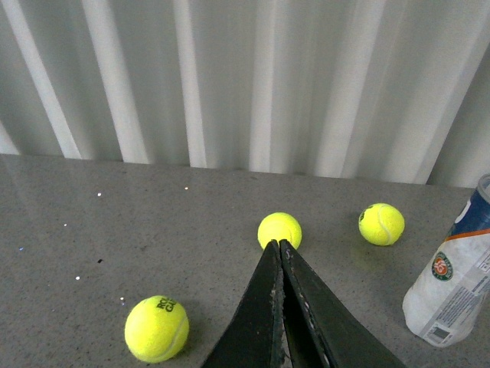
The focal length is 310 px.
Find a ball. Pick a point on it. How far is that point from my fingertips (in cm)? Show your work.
Where the fingertips would meet: pixel (271, 253), depth ≈ 10.2 cm
Ball: pixel (157, 323), depth ≈ 31.0 cm
Ahead = object depth - fingertip depth = 31.0 - 10.2 = 20.8 cm
Right of the fingertips ≈ -9.8 cm
Down from the fingertips ≈ 11.6 cm
Straight-line distance = √(ahead² + right² + down²) = √(20.8² + (-9.8)² + 11.6²) = 25.8 cm
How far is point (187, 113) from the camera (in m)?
0.613
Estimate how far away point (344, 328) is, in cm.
6.4
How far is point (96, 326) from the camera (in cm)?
36.7
